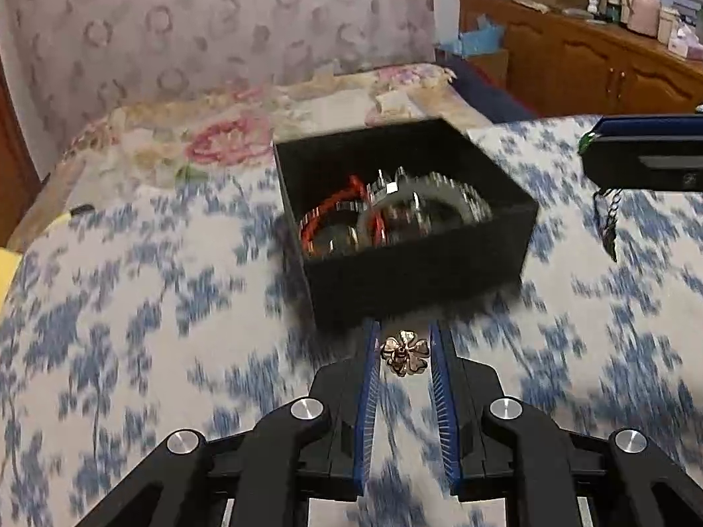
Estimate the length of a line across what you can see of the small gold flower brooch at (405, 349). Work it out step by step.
Physical size: about 1.6 cm
Endpoints: (405, 329), (405, 376)
Size in pixels = 376 - 329 = 47 px
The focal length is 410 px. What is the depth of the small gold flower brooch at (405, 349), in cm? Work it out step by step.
Depth = focal length * physical size / size in pixels = 410 * 1.6 / 47 = 14.0 cm
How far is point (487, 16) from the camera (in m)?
1.920
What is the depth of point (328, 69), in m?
2.028
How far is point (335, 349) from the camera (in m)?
0.206
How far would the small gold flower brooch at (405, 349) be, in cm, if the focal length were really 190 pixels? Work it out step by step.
Depth = focal length * physical size / size in pixels = 190 * 1.6 / 47 = 6.5 cm
